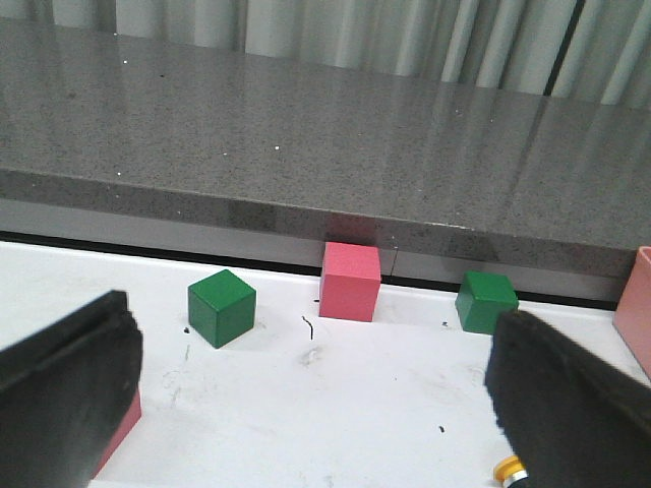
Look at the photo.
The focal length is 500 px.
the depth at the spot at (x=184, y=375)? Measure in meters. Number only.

0.456

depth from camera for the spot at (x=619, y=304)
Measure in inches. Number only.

22.9

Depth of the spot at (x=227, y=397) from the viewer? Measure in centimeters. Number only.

44.2

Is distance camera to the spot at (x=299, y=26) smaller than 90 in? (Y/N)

Y

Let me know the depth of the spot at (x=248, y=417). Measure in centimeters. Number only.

42.7

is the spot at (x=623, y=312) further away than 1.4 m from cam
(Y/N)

N

